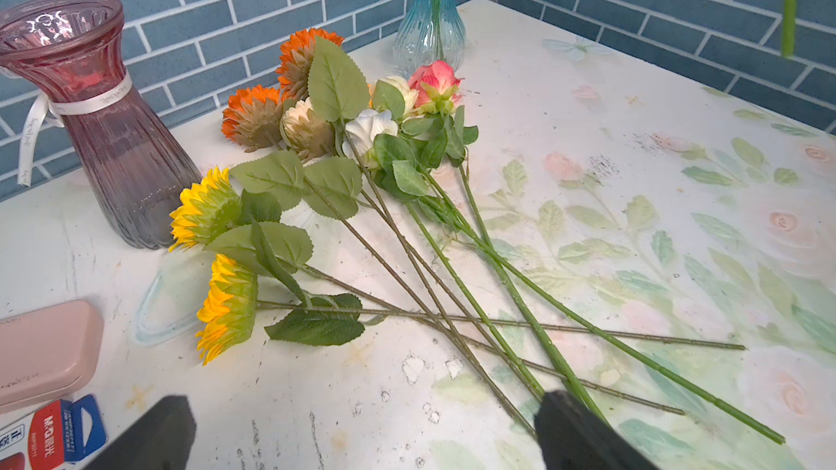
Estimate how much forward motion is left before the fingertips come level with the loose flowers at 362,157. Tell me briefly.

Estimated 0.313 m.

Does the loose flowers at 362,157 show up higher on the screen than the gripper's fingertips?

Yes.

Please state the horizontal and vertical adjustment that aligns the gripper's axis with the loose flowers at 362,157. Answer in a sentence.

You'd move 0.001 m left and 0.065 m down.

